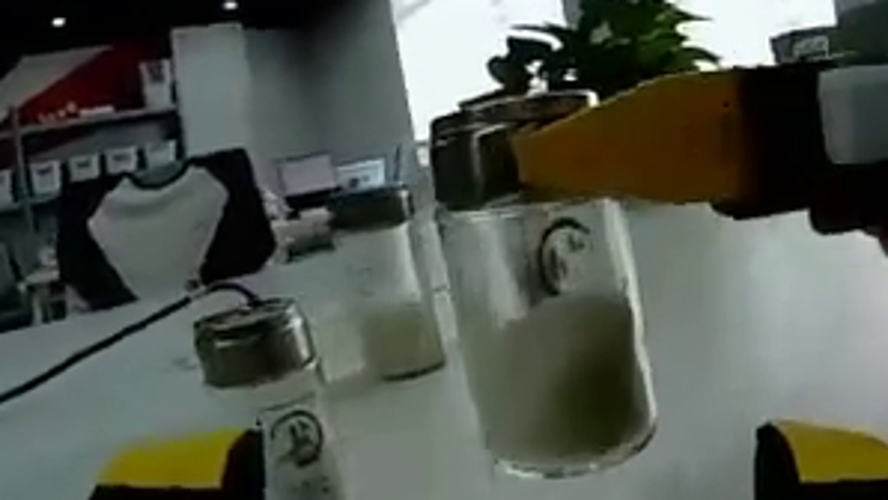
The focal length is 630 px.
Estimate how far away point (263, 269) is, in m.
1.11
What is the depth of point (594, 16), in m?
1.03
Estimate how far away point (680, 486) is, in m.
0.19
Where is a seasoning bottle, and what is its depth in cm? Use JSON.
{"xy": [251, 349], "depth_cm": 19.3}
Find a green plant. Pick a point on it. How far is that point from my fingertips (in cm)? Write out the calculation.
Where the fingertips would meet: at (502, 400), depth ~ 12.4 cm
Green plant: at (624, 43), depth ~ 99.3 cm
Ahead = object depth - fingertip depth = 99.3 - 12.4 = 86.9 cm
Right of the fingertips ~ 17.9 cm
Down from the fingertips ~ -23.9 cm
Distance = sqrt(ahead**2 + right**2 + down**2) = sqrt(86.9**2 + 17.9**2 + (-23.9)**2) = 91.9 cm
